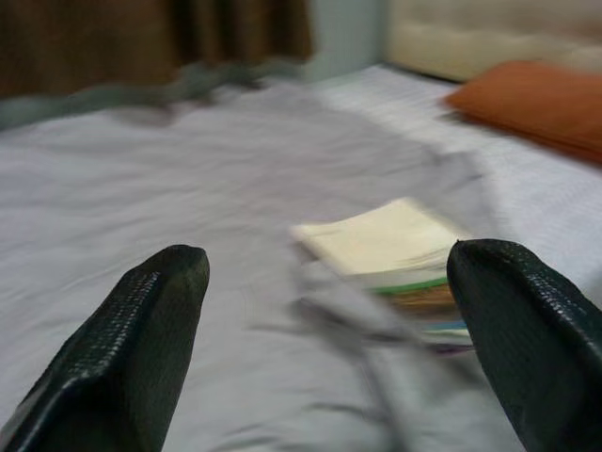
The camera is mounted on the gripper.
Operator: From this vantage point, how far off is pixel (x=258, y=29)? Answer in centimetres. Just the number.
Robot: 96.6
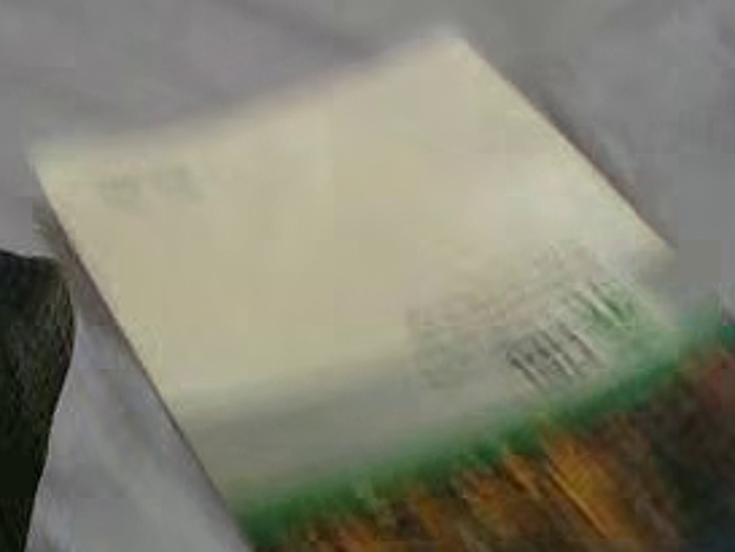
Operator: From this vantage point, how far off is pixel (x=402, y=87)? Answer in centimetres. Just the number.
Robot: 45.0
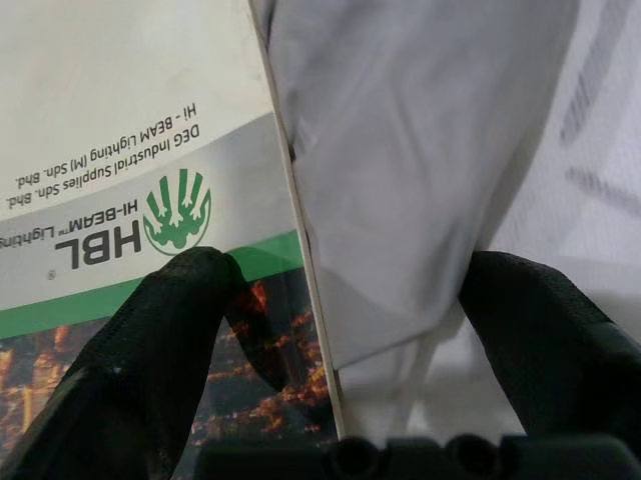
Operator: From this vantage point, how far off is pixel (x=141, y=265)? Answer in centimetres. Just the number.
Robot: 11.3
